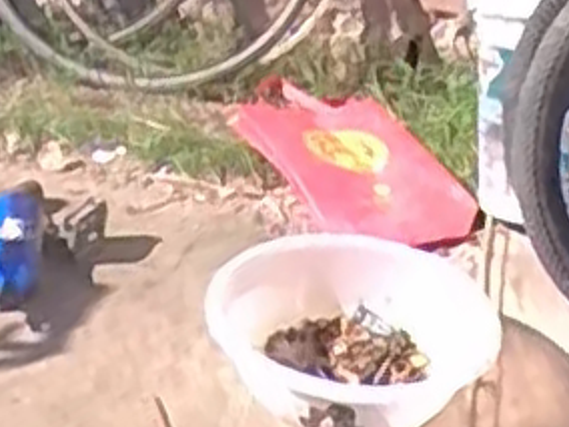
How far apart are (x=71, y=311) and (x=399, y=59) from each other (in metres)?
0.780

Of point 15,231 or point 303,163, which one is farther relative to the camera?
point 303,163

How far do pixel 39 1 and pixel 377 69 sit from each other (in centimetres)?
57.3

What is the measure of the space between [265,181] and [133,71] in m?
0.367

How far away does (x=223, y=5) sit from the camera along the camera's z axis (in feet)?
6.542

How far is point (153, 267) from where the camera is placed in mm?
1573

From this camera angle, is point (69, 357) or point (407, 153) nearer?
point (69, 357)

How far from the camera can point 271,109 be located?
190.7 centimetres

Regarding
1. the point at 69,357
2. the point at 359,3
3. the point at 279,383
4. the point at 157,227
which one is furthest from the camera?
the point at 359,3

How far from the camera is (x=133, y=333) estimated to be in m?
1.451

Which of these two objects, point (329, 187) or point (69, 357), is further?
point (329, 187)

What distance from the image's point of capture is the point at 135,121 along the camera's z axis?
6.107 feet

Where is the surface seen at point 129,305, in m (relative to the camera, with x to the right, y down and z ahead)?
(-0.191, 0.114, 1.502)

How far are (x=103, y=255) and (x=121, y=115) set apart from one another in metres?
0.348

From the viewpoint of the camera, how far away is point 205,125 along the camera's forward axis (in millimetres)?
1883

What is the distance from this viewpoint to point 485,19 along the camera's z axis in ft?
5.288

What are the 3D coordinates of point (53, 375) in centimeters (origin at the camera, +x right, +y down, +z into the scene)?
(-26.4, 18.5, 139.6)

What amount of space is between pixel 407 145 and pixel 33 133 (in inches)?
21.96

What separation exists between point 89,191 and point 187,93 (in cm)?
28.8

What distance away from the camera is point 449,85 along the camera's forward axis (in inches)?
78.66

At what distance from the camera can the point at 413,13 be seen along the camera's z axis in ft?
6.428

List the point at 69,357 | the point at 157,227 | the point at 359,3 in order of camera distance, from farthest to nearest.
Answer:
the point at 359,3
the point at 157,227
the point at 69,357

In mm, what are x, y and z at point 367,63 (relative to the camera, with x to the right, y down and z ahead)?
(137, -248, 1993)
